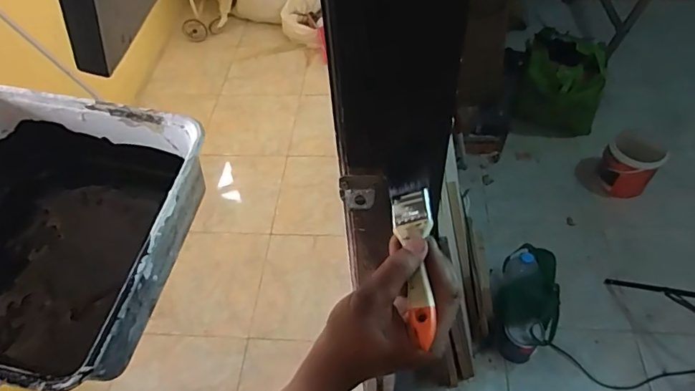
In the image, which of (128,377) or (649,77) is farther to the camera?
(649,77)

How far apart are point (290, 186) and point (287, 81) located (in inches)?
25.31

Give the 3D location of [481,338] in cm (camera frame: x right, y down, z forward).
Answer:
(37.7, 40.3, 132.3)

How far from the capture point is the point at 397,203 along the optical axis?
16.79 inches

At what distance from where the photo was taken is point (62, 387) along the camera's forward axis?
25.5cm

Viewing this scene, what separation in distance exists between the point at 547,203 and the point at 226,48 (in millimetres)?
1711

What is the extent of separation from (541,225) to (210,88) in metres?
1.594

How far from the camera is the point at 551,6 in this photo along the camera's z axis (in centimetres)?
242.7

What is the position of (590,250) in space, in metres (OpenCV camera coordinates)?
(0.813, 0.184, 1.573)

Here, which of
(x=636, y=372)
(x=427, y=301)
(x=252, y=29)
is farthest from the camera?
(x=252, y=29)

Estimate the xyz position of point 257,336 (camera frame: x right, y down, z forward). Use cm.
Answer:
(-28.8, 45.4, 150.4)

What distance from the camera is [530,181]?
69.86 inches

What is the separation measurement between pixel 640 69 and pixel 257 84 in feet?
5.832

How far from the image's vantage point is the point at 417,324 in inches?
13.93

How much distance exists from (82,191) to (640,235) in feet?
5.649

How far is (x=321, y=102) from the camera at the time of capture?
213.4cm

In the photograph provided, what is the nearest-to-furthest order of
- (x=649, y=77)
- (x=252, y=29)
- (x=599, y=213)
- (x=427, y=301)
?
(x=427, y=301)
(x=599, y=213)
(x=649, y=77)
(x=252, y=29)

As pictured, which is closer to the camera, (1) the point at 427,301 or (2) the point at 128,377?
(1) the point at 427,301

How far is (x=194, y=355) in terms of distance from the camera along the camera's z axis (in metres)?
1.466

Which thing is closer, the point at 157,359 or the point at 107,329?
the point at 107,329

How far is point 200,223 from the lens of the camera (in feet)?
5.753

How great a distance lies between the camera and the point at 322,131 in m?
2.025

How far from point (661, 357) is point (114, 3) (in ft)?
5.292
